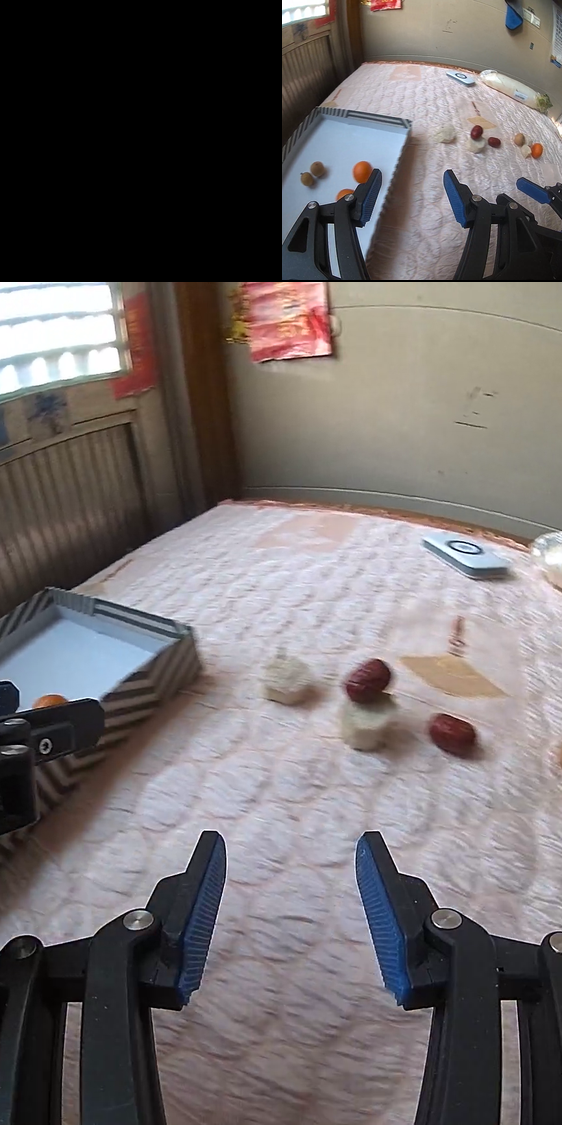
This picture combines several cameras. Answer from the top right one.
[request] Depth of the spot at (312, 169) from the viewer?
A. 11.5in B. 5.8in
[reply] B
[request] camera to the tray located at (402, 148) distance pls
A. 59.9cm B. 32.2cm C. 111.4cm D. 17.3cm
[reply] D
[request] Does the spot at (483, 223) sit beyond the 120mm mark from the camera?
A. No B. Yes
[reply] A
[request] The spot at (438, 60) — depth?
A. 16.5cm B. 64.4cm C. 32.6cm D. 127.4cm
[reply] B
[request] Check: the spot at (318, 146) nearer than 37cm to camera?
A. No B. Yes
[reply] B
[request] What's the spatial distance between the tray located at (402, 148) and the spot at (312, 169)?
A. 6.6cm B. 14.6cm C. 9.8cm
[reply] B
